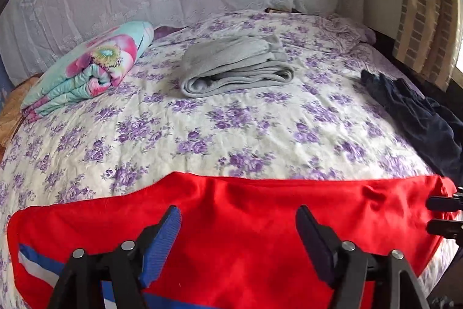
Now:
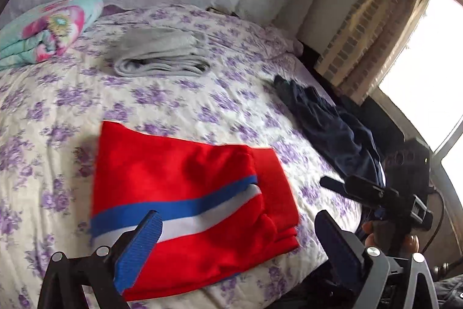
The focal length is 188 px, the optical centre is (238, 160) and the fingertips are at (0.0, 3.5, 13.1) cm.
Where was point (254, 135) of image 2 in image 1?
[360, 152]
